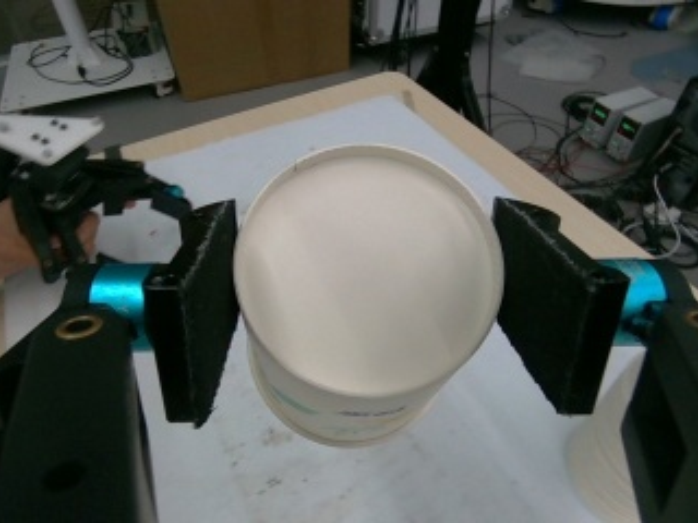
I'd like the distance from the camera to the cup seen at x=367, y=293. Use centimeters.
Roughly 9.3 cm.
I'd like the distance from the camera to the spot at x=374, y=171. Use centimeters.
Roughly 10.2 cm.
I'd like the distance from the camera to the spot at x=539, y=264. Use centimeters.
Roughly 8.8 cm.
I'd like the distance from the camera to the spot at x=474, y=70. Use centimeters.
Roughly 220.9 cm.
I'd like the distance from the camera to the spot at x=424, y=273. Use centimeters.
Roughly 9.5 cm.
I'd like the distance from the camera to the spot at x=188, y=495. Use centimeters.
Roughly 30.8 cm.
